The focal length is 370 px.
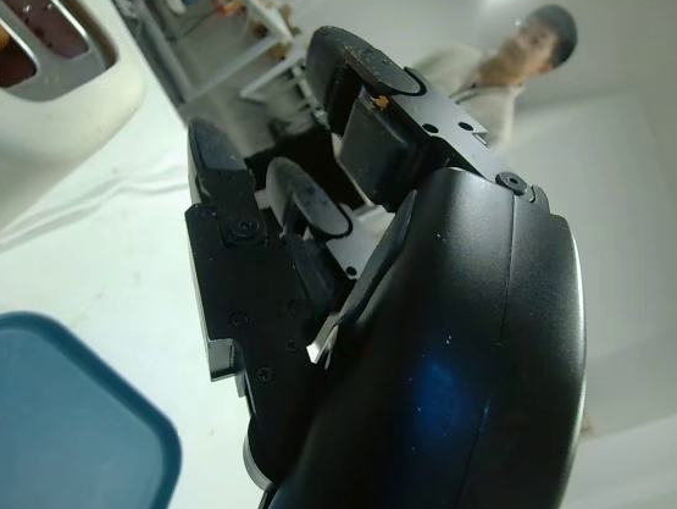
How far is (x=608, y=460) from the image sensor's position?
10.027 ft

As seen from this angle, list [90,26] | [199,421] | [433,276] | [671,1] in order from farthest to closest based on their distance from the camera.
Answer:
[671,1]
[199,421]
[90,26]
[433,276]

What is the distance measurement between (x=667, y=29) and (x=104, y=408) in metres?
3.547

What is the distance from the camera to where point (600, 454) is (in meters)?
3.075

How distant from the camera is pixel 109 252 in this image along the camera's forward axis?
0.314m

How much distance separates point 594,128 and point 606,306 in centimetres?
138.4

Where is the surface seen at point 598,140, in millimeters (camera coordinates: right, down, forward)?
(1910, -836, 2768)

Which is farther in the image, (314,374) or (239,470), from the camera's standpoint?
(239,470)

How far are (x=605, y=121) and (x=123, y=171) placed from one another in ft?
10.876

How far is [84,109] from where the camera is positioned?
0.407 feet

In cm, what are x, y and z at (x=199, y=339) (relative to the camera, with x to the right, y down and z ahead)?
(-14.6, 9.0, 37.8)

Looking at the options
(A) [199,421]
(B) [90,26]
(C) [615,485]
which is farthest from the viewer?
(C) [615,485]

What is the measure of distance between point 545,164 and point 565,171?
0.149 metres

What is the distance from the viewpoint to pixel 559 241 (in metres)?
0.076

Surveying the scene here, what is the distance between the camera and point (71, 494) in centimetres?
20.6

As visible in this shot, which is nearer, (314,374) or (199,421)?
(314,374)

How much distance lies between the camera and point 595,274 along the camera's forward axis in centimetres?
297.1

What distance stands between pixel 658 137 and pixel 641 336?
4.950ft

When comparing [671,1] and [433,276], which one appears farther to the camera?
[671,1]

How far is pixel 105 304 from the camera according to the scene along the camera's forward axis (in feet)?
0.949

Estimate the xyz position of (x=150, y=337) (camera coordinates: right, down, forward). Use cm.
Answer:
(-16.7, 7.4, 31.8)

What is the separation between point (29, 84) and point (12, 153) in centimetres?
3.1

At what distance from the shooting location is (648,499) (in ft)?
9.677
